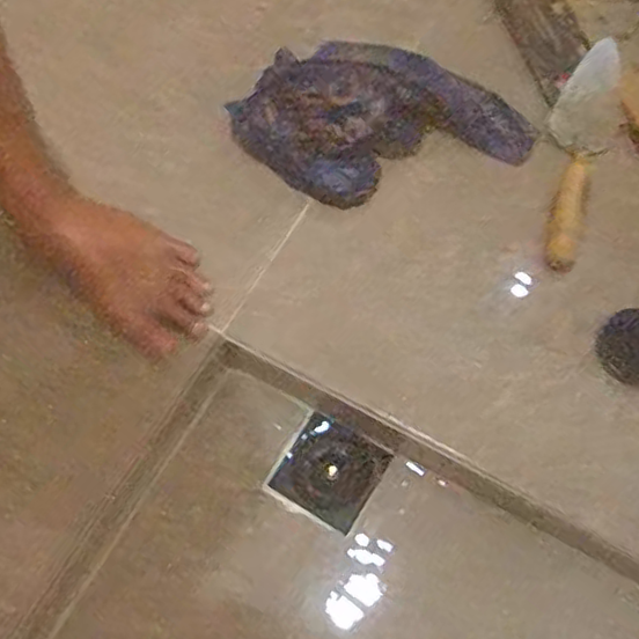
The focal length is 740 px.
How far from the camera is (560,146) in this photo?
2.734 ft

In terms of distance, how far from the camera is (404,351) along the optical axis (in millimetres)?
768

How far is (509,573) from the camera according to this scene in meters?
0.747

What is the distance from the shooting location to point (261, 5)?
3.011ft

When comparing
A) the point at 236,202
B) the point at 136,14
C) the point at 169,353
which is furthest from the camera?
the point at 136,14

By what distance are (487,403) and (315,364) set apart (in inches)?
6.96

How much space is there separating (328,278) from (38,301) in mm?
295

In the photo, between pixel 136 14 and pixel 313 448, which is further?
pixel 136 14

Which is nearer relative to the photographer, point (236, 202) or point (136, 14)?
point (236, 202)

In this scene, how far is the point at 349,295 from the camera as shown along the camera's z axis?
0.787 meters

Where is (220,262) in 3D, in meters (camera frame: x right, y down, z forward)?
(-0.106, -0.061, 0.792)

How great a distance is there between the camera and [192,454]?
780 millimetres

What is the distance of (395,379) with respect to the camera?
75.4cm

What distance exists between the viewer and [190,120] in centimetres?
84.6

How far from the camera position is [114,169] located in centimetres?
82.6

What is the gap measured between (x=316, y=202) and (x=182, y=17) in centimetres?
32.1

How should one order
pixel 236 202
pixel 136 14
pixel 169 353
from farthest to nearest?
pixel 136 14, pixel 236 202, pixel 169 353

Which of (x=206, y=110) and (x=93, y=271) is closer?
(x=93, y=271)

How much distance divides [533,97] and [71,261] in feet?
1.808

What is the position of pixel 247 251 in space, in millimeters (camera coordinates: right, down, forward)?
(-78, -73, 799)

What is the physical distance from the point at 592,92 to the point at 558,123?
5.3 centimetres

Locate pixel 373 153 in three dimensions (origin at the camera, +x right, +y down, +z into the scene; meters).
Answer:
(0.057, -0.177, 0.787)

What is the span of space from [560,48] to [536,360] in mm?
394
